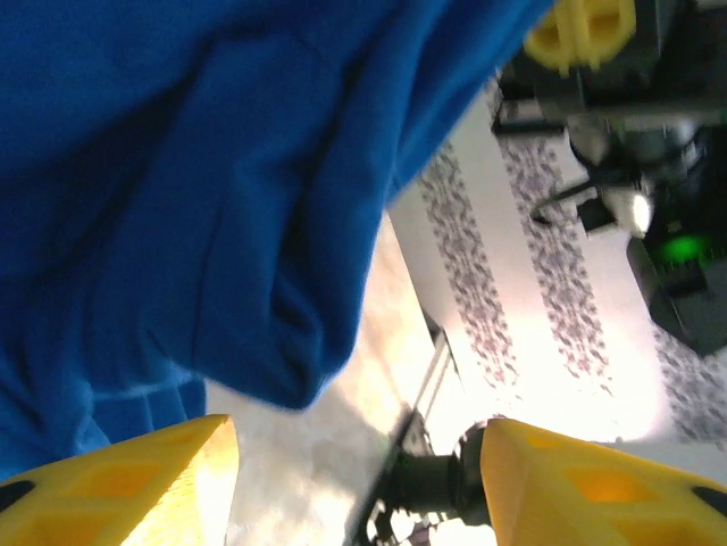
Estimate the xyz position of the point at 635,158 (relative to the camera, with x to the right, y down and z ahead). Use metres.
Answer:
(0.127, -0.054, 0.201)

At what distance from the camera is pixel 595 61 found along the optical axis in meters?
0.16

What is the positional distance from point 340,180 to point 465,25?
60 mm

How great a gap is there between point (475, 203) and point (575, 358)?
29.1cm

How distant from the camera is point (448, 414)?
0.69 meters

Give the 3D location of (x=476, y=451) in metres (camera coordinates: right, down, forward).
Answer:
(0.118, 0.170, 0.434)

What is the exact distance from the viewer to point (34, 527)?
0.06m

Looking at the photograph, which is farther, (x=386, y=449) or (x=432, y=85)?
(x=386, y=449)

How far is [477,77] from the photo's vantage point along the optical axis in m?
0.14

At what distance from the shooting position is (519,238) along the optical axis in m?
0.67

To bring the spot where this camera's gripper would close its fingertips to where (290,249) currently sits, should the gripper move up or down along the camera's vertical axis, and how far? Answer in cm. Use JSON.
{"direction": "up", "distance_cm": 4.3}

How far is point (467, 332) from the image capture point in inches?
29.45

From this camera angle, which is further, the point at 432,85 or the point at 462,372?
the point at 462,372

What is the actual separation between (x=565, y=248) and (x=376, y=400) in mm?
371

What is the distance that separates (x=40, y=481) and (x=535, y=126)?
0.706ft

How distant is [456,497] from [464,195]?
1.405ft

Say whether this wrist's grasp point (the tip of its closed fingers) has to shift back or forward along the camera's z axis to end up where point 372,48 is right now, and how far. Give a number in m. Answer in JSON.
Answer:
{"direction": "forward", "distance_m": 0.035}

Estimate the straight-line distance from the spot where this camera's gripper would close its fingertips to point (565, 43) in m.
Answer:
0.15

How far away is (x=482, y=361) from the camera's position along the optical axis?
0.75 metres

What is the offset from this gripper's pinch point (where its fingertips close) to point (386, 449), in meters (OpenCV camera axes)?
(0.033, 0.156, 0.396)

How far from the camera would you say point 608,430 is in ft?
2.34

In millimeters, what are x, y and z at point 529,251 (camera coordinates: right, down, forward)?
(262, -37, 673)

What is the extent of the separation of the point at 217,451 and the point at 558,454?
2.38 inches

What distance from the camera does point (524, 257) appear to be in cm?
67.9

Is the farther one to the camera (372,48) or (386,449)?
(386,449)

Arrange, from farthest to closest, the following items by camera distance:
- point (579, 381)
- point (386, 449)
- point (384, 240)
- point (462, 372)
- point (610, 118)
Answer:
point (462, 372), point (579, 381), point (384, 240), point (386, 449), point (610, 118)

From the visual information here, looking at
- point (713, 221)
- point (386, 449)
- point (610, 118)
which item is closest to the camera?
point (610, 118)
